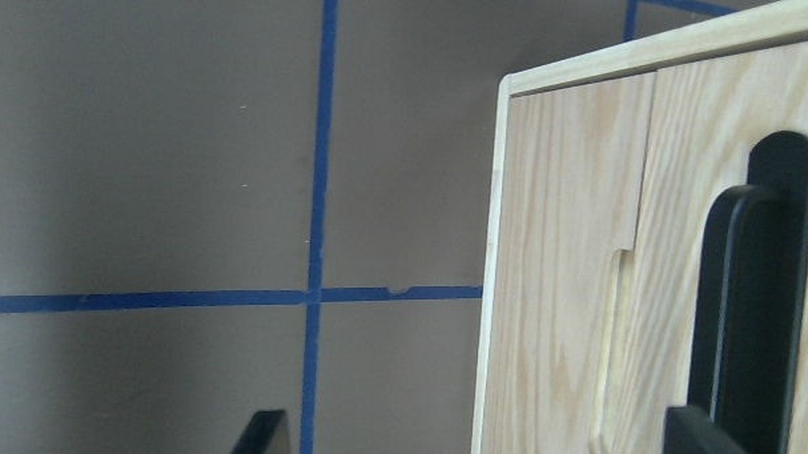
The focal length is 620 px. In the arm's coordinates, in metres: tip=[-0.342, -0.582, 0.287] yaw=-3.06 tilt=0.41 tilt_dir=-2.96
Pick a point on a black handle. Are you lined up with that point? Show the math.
Black handle: pixel (738, 305)
Going straight down, the gripper lands at: (288, 270)
Gap right in the image ≈ 0.127 m
Gap up in the image ≈ 0.013 m (measured parallel to the ground, though from here the point appears below the landing spot)
Image right, in the arm's axes = (cos(yaw), sin(yaw)) = (cos(-3.06), sin(-3.06)) = (-0.997, -0.082)
Image up, in the arm's axes = (-sin(yaw), cos(yaw)) = (0.082, -0.997)
Move = gap right × image right + gap up × image up = 0.127 × (-0.997, -0.082) + 0.013 × (0.082, -0.997) = (-0.126, -0.023) m
New position = tip + move = (-0.342, -0.582) + (-0.126, -0.023) = (-0.468, -0.605) m
Distance to move = √((-0.126)² + (-0.023)²) = 0.128 m
Lined up (within 0.02 m)? 0.128 ≥ 0.02, so no
